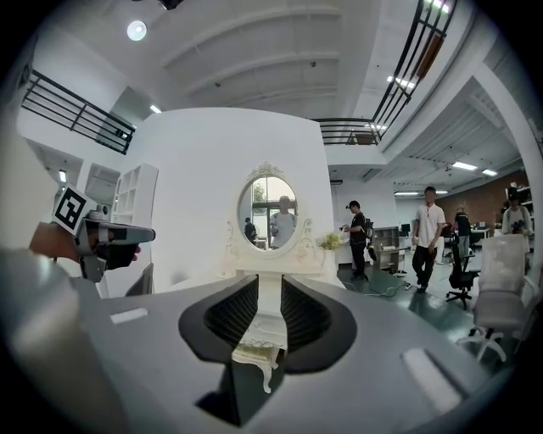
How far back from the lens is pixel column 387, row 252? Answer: 3.134 meters
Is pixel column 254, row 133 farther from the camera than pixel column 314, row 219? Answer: yes
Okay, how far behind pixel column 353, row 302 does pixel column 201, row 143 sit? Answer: 1.227 meters
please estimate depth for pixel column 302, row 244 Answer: 0.912 meters
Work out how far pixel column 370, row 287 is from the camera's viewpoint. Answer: 2.158 meters
